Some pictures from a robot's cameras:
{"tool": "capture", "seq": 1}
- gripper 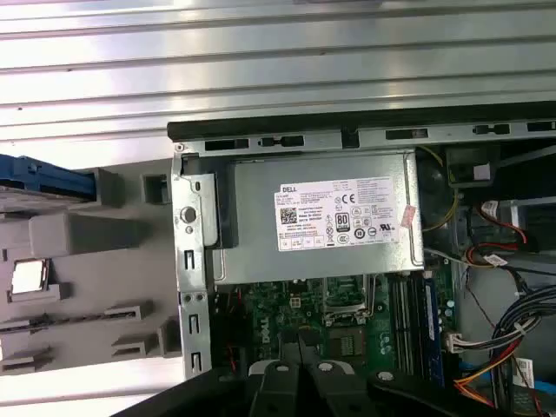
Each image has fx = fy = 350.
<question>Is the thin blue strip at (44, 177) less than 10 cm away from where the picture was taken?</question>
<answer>No.</answer>
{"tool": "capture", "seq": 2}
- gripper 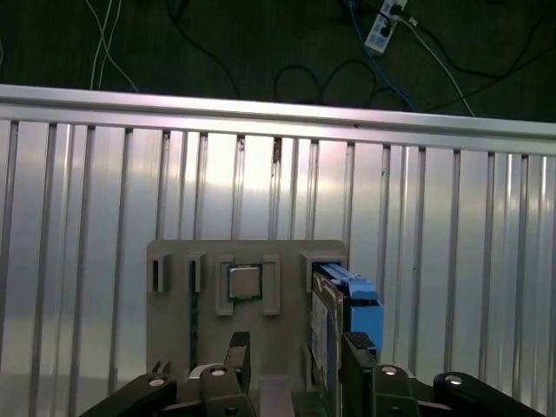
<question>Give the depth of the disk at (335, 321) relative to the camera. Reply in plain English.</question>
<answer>About 22.9 cm from the camera.</answer>
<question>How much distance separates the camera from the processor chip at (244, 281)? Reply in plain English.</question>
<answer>Estimated at 35.0 cm.</answer>
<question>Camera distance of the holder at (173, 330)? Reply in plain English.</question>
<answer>Maybe 35.4 cm.</answer>
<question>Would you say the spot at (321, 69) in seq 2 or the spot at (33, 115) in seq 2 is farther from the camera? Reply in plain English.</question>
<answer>Farther: the spot at (321, 69) in seq 2</answer>
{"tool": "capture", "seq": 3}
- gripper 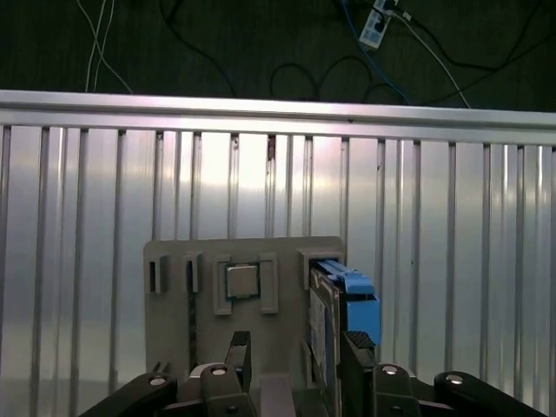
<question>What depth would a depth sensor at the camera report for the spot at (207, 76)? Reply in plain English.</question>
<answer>Somewhere near 120.7 cm.</answer>
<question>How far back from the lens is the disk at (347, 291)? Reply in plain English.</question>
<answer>Depth: 20.9 cm.</answer>
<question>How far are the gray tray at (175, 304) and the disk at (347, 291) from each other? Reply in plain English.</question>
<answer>My estimate is 21.2 cm.</answer>
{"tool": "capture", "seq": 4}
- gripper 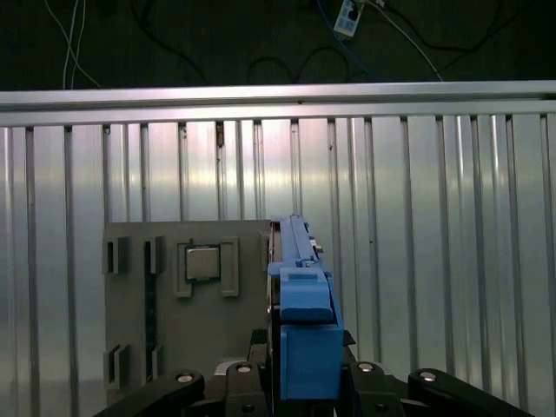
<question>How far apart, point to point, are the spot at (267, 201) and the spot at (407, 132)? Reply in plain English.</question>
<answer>Somewhere around 17.3 cm.</answer>
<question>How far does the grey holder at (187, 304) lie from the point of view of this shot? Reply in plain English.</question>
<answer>Roughly 35.2 cm.</answer>
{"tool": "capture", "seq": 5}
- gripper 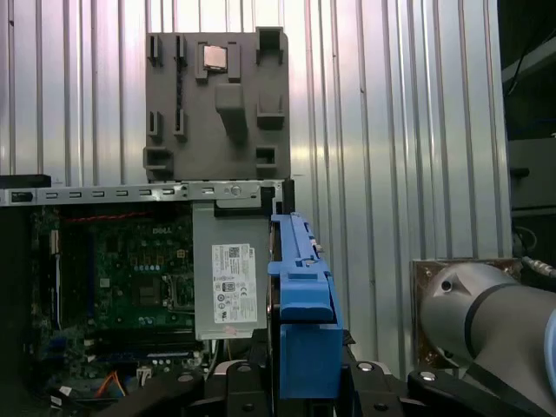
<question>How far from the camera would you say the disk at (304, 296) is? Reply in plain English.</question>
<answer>11.7 cm from the camera.</answer>
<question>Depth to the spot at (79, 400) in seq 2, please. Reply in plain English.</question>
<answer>35.7 cm from the camera.</answer>
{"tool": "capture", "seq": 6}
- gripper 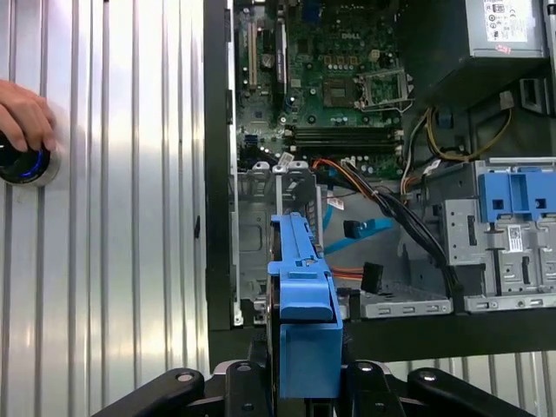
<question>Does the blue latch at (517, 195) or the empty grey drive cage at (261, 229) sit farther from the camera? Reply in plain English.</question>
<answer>The empty grey drive cage is the more distant one.</answer>
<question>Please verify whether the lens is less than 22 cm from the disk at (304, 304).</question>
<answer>Yes.</answer>
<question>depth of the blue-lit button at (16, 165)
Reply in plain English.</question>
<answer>About 40.4 cm from the camera.</answer>
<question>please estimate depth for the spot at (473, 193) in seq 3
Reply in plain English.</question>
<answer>The spot at (473, 193) in seq 3 sits about 38.0 cm away.</answer>
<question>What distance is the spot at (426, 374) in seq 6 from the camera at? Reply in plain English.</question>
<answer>The spot at (426, 374) in seq 6 sits about 11.0 cm away.</answer>
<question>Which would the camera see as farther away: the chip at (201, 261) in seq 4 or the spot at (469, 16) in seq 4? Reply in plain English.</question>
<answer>That's the spot at (469, 16) in seq 4.</answer>
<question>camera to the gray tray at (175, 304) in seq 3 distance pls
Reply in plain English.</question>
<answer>Around 35.3 cm.</answer>
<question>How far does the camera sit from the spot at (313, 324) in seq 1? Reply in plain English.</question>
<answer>Looks like 35.3 cm.</answer>
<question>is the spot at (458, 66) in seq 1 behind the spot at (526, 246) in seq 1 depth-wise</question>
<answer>Yes.</answer>
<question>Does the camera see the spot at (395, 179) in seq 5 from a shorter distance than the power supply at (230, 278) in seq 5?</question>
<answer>No.</answer>
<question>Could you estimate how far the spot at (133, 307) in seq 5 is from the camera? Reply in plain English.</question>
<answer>Looks like 47.5 cm.</answer>
